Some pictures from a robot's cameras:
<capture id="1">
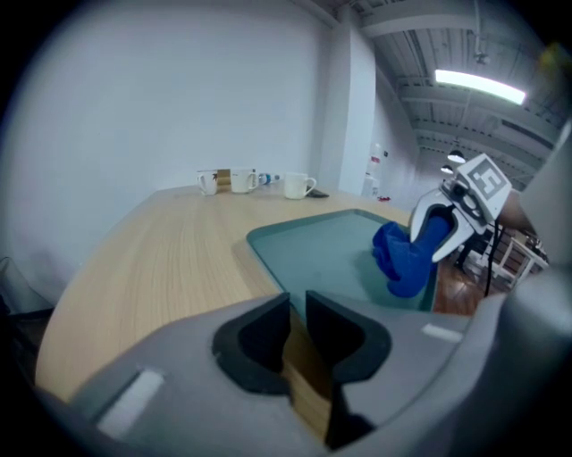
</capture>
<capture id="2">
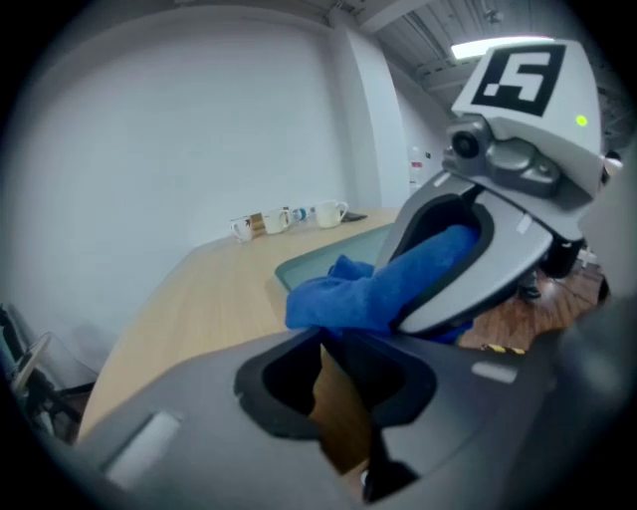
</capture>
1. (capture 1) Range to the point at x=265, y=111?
Somewhere near 73.9 cm.
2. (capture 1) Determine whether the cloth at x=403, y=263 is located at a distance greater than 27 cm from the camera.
No.
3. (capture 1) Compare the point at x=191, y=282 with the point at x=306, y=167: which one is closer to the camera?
I'd say the point at x=191, y=282.
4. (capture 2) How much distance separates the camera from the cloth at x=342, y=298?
It's 8.7 cm away.
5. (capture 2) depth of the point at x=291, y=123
Its depth is about 81.1 cm.
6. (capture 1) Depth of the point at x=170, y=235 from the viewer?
Around 19.9 cm.
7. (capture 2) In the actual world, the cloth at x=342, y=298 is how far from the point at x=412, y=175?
That's roughly 175.9 cm.
